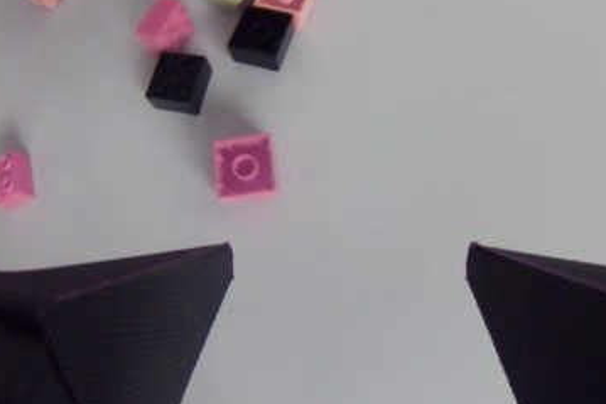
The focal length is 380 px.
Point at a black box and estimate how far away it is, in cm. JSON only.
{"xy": [262, 32], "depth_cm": 21.8}
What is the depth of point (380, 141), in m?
0.227
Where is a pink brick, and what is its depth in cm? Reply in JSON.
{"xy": [240, 156], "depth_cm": 19.7}
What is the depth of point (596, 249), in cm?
22.0
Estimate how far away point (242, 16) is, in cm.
21.8
